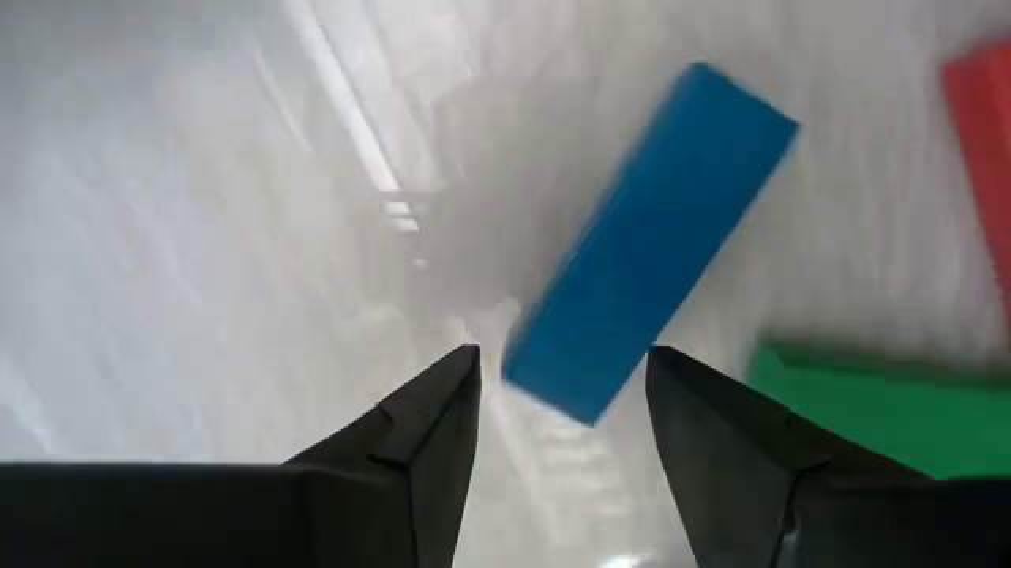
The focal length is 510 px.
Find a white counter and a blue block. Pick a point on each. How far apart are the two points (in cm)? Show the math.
White counter: at (191, 237), depth ≈ 14.3 cm
Blue block: at (648, 242), depth ≈ 12.3 cm
Gap across the image ≈ 12.3 cm
Depth gap = 14.3 − 12.3 = 2.0 cm
Distance = √(gap across the image² + depth gap²) = √(12.3² + 2.0²) = 12.5 cm
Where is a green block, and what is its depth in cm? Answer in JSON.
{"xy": [885, 414], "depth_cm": 13.6}
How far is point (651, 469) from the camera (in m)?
0.160
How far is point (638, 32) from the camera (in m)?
0.125
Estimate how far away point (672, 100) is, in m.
0.123
